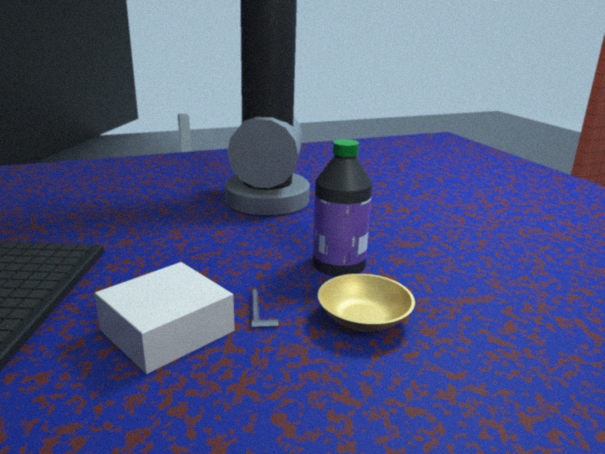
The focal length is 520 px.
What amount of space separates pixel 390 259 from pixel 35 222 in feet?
1.710

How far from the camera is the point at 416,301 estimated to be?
22.92 inches

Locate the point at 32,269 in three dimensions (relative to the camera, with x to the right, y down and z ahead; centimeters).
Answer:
(-31.1, 4.9, 59.3)

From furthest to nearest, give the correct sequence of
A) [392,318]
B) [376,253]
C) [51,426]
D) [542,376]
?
[376,253] > [392,318] > [542,376] > [51,426]

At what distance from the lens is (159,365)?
0.464 metres

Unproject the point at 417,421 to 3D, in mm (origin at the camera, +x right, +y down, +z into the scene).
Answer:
(92, 156, 413)

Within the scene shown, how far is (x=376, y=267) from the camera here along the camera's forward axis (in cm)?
65.6

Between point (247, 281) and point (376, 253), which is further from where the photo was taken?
point (376, 253)

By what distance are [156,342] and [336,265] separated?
0.249m

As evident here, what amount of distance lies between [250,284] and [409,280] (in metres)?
0.192

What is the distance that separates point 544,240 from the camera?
0.747m

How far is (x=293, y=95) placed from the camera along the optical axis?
0.787 meters

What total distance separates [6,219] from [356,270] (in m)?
0.529

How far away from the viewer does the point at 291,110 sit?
2.596 ft

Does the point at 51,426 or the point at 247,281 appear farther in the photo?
the point at 247,281

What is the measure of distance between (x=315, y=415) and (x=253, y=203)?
0.431 metres

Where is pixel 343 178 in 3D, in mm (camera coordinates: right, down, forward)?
(47, -56, 591)

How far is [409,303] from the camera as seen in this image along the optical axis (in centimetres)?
53.5

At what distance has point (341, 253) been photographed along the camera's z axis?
62.0 cm

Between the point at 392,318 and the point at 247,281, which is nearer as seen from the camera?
the point at 392,318

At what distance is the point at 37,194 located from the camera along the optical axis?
869 mm

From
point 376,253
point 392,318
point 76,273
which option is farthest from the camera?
point 376,253

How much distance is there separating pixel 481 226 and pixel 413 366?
0.379 meters
